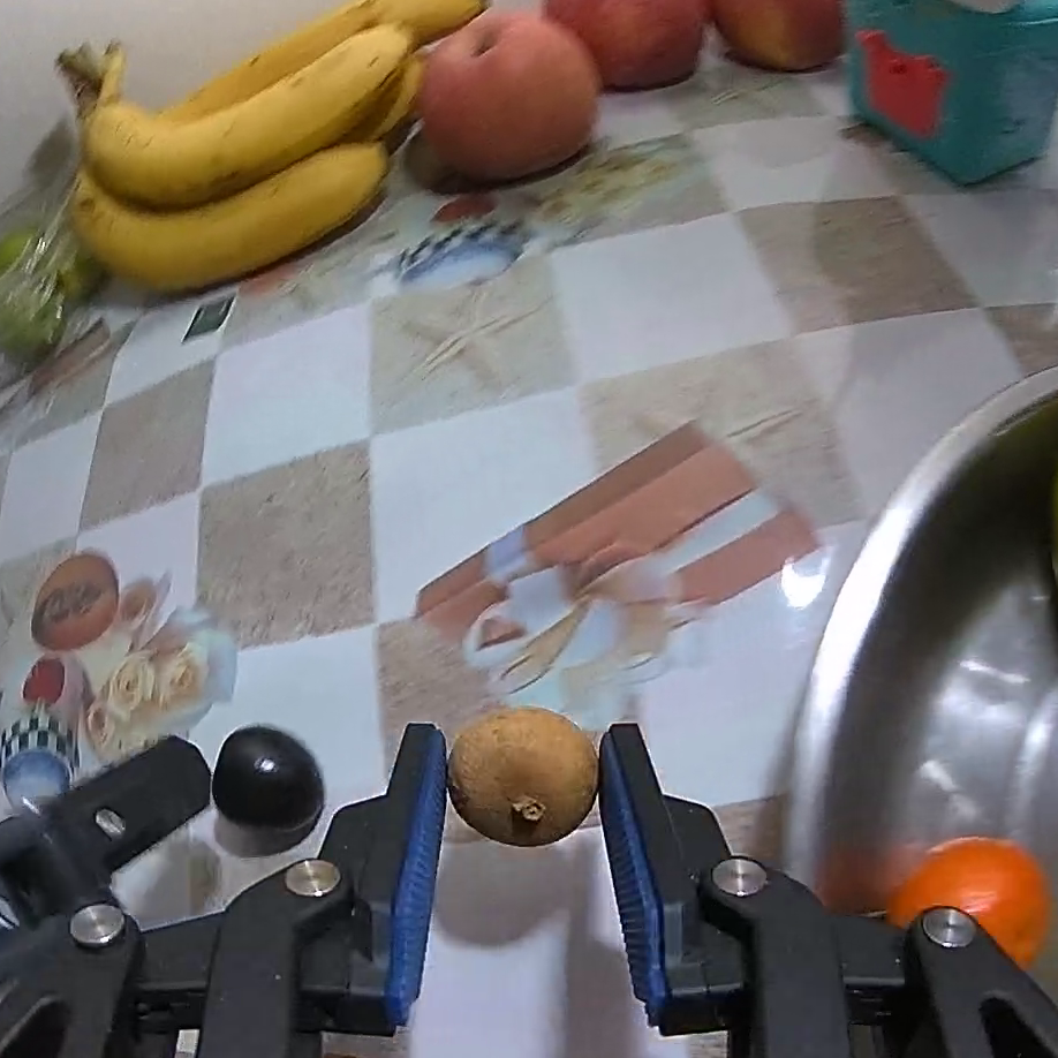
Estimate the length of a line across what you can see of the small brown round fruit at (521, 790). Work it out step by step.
Real span ≈ 2.5 cm
Edges: (516, 846), (529, 707)
Span in pixels = √((529 - 516)² + (846 - 707)²) = 140 px
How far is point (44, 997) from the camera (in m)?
0.052
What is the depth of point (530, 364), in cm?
21.2
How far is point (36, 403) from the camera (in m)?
0.292
